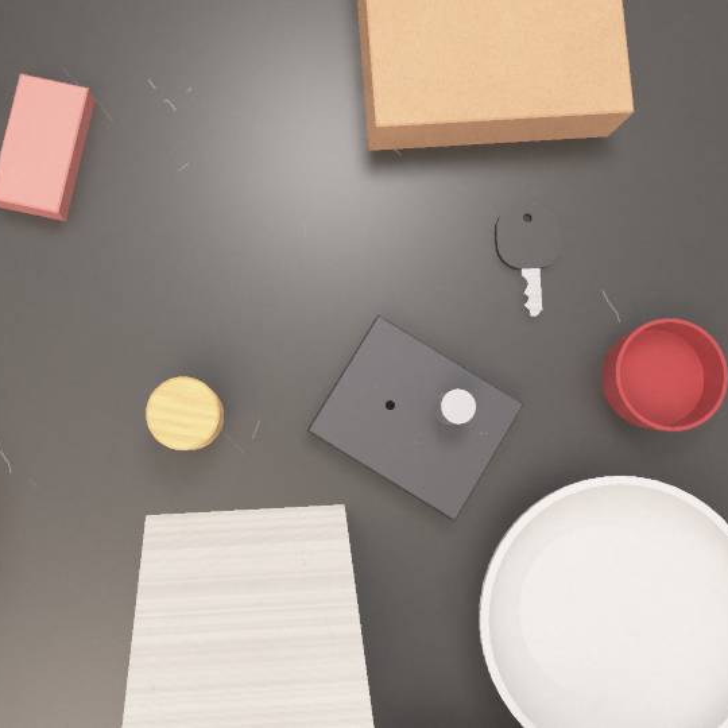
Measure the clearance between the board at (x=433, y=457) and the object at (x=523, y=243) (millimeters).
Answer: Approximately 36 millimetres.
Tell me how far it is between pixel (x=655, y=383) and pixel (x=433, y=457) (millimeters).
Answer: Approximately 102 millimetres.
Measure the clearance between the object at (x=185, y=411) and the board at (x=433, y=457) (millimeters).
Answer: Approximately 36 millimetres.
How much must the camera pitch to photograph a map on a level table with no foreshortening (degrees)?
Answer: Approximately 8 deg.
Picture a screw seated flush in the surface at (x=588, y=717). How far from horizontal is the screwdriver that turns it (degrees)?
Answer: Approximately 55 deg.
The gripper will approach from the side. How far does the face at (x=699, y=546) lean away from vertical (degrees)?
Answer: Approximately 47 deg.
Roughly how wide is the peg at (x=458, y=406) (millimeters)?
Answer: Approximately 14 millimetres.
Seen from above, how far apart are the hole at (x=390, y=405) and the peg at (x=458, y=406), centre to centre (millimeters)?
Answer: Approximately 25 millimetres.
